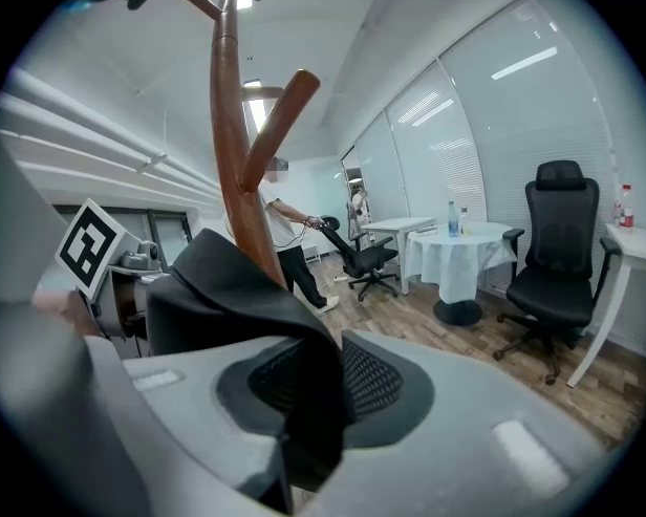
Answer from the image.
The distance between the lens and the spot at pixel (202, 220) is 2558 mm.
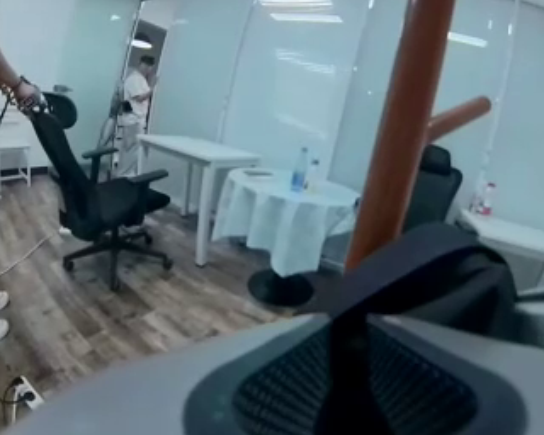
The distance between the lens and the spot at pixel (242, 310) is 1503 mm.
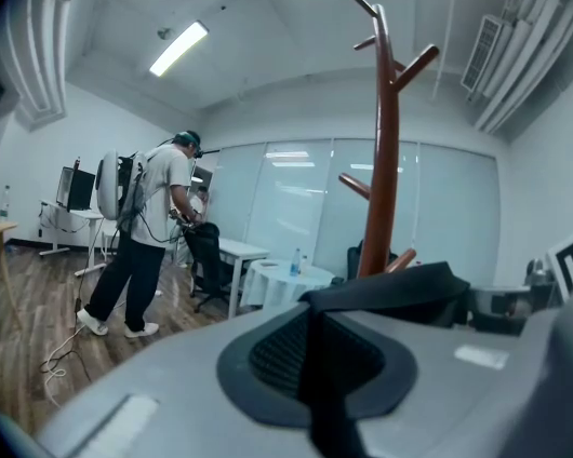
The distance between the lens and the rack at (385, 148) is 162 mm.
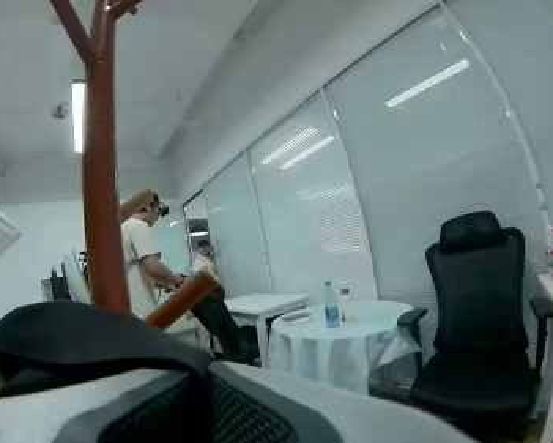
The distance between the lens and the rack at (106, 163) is 170 mm.
